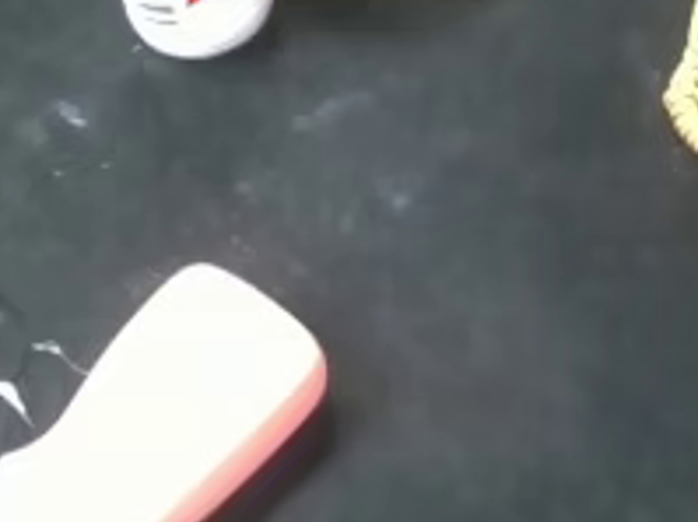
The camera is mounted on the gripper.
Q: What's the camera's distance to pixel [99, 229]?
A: 36.0 cm
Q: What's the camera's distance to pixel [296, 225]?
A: 35.0 cm
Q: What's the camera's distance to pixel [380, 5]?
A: 39.6 cm
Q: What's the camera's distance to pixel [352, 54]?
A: 38.5 cm
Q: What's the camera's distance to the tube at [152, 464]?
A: 28.5 cm
